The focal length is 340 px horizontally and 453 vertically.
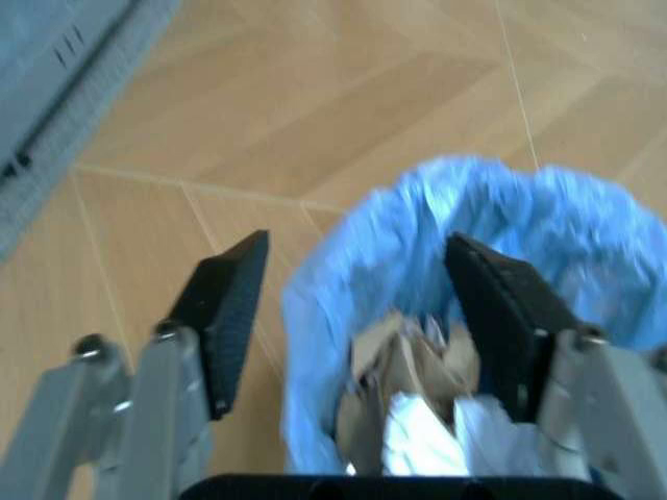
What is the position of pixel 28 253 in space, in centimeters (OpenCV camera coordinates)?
(-44.5, 0.2, 48.8)

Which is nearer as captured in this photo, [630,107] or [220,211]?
[220,211]

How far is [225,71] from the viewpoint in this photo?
70.1cm

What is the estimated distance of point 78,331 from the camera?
0.438 meters

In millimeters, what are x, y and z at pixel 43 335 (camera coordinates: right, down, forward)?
(-377, 83, 435)

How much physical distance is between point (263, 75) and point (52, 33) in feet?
1.170

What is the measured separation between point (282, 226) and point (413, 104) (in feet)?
1.098

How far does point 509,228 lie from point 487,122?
1.621 feet

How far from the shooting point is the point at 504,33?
31.52 inches

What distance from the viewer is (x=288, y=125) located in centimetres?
62.8

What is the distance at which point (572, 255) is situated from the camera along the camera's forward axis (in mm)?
212

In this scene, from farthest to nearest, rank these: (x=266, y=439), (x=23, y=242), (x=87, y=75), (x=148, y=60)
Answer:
(x=148, y=60) → (x=87, y=75) → (x=23, y=242) → (x=266, y=439)

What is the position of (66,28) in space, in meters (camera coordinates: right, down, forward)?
(-0.467, -0.294, 0.585)

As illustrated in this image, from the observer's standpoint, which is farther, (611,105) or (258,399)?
(611,105)

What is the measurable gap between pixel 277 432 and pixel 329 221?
9.63 inches

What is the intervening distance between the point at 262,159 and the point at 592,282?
1.614 feet

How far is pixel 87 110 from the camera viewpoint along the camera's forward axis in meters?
0.615

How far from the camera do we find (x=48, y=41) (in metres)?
0.553

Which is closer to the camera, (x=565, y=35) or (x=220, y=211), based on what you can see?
(x=220, y=211)

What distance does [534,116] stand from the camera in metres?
0.660

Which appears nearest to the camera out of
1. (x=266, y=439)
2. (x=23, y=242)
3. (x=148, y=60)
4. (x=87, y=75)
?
(x=266, y=439)

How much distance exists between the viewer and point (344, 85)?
68.7 centimetres

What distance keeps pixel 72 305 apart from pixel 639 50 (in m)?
1.192
